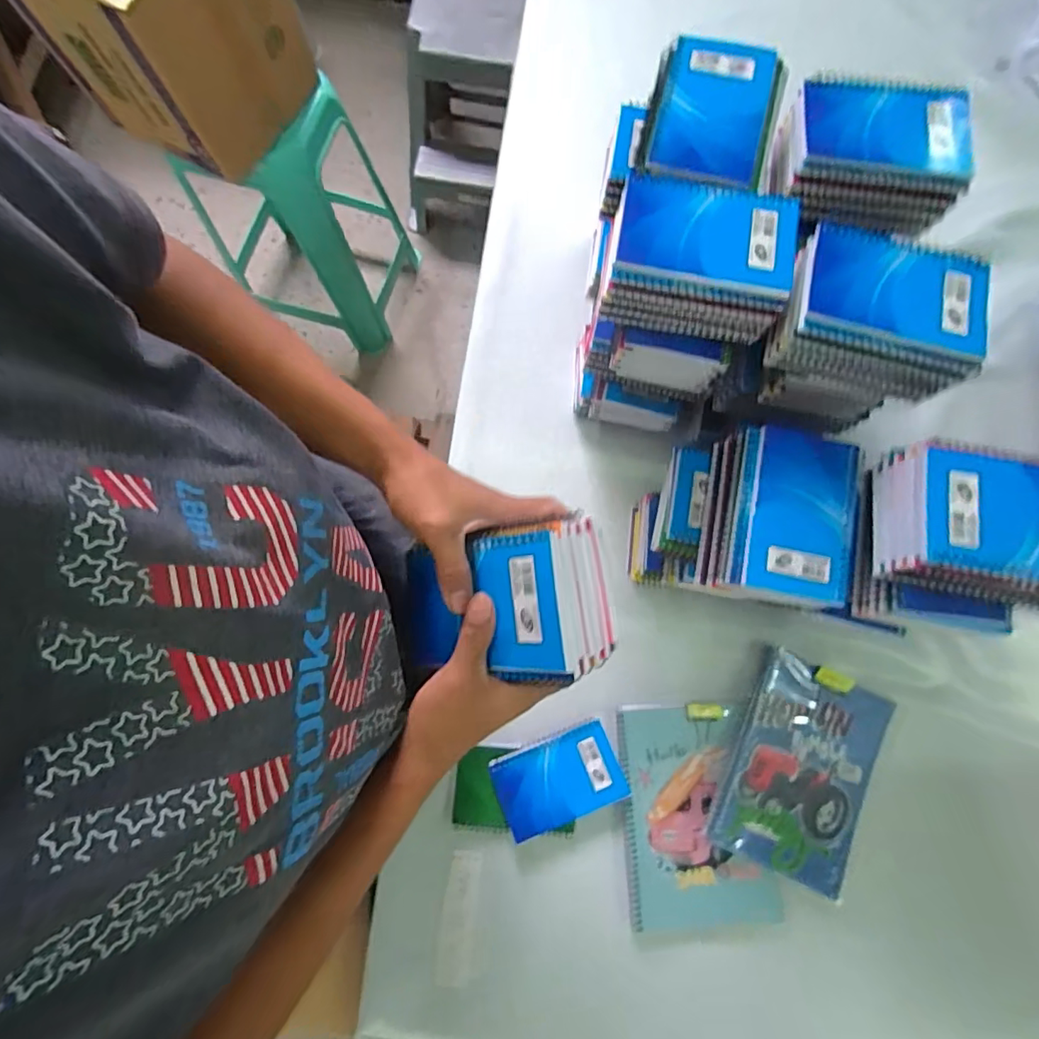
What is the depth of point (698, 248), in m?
0.39
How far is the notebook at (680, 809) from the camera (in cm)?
56.3
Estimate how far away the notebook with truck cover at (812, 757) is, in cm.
56.5
